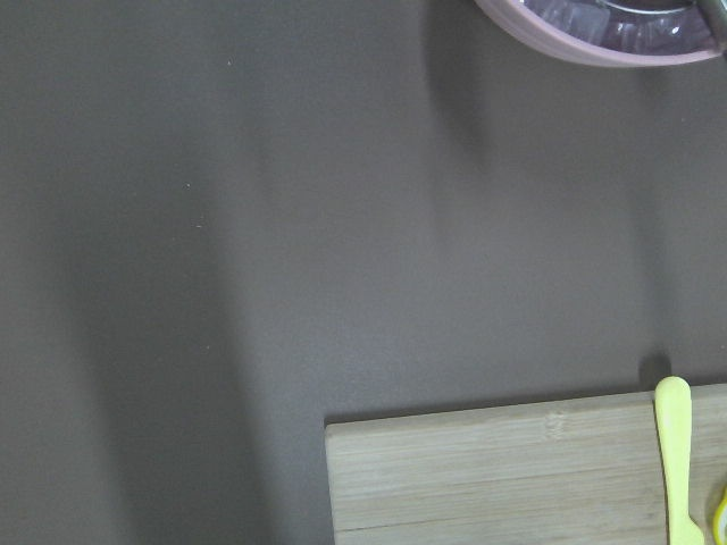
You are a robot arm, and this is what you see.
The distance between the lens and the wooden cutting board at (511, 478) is 336 millimeters.
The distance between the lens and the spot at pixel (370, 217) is 321 millimeters.
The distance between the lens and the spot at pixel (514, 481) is 336 millimeters.
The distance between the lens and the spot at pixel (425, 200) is 321 millimeters.
